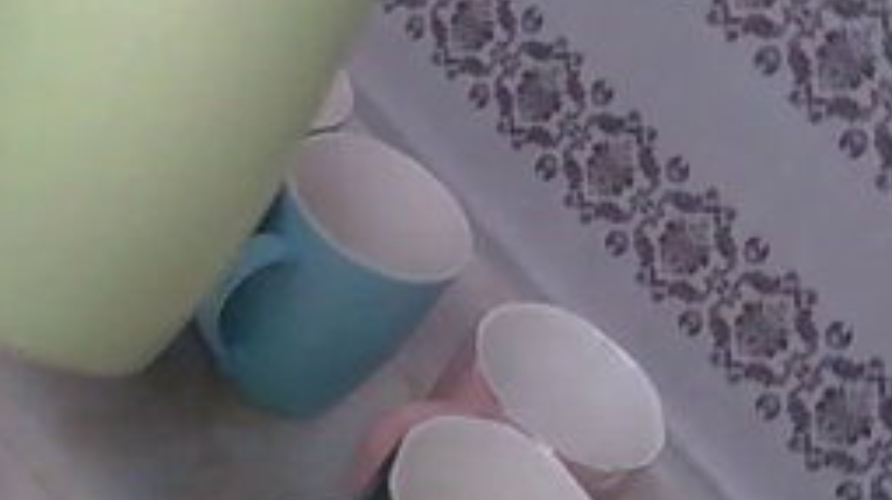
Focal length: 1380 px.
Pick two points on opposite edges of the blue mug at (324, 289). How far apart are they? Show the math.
Real size ≈ 12.1 cm
Edge pixels: (249, 400), (413, 161)
Size in pixels = √((413 − 249)² + (400 − 161)²) = 290 px
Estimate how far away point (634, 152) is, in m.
0.74
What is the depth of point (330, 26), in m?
0.28
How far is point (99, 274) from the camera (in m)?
0.27
